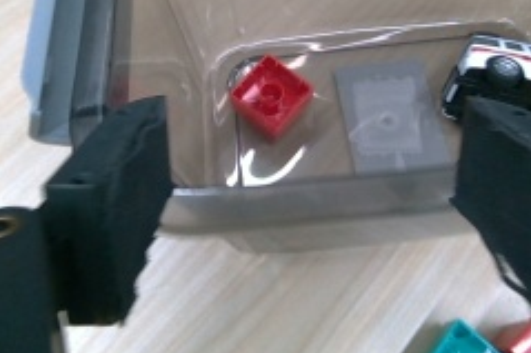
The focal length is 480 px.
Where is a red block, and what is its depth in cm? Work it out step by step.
Location: (272, 96)
Opposite edges: (247, 72), (294, 119)
Size in pixels = sqrt((294 - 247)**2 + (119 - 72)**2) = 66 px
Actual size ~ 3.5 cm
Distance from the camera = focal length * actual size / size in pixels = 480 * 3.5 / 66 = 25.5 cm
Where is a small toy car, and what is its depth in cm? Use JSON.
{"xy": [518, 76], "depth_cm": 22.6}
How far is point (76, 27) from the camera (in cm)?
15.4
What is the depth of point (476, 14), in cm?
30.1
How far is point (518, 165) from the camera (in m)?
0.080
